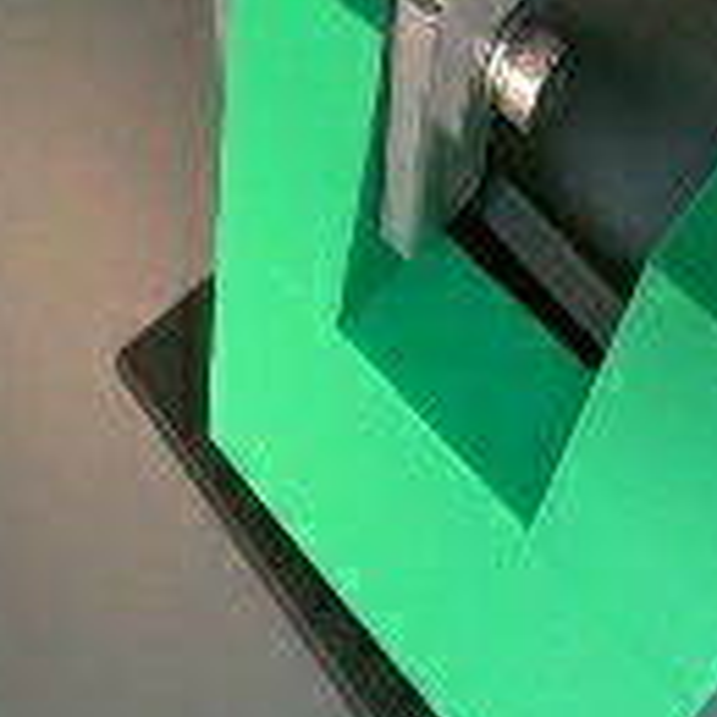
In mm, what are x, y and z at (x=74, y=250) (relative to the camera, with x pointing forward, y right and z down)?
(257, -87, -25)

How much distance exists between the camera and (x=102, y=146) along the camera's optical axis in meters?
0.252

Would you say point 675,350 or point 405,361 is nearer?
point 675,350

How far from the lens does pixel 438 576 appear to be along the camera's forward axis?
0.157 meters

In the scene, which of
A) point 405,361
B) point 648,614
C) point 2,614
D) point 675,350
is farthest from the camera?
point 2,614

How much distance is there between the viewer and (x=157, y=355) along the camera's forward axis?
208 mm

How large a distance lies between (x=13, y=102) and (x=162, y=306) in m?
0.076

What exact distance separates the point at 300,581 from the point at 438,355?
62mm

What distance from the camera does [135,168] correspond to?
0.813 ft

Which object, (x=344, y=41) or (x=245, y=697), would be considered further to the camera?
(x=245, y=697)

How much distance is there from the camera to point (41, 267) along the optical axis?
0.862ft

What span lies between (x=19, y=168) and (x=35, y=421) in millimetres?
61

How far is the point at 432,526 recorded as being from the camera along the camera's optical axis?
152 millimetres

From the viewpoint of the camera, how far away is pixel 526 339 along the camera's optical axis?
0.506ft

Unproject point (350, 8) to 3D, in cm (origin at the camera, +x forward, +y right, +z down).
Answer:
(11.8, -0.1, -3.6)

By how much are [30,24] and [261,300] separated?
0.494 ft

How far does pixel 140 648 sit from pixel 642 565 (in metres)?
0.171

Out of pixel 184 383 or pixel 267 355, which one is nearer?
pixel 267 355

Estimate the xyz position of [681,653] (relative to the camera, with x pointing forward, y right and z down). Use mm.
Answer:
(125, 45, 31)

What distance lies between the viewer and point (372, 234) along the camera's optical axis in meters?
0.142

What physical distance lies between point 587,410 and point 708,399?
1.8 cm

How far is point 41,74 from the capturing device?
26.0cm

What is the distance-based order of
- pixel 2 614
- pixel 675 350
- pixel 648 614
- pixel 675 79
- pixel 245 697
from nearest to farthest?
pixel 675 350 < pixel 648 614 < pixel 675 79 < pixel 245 697 < pixel 2 614
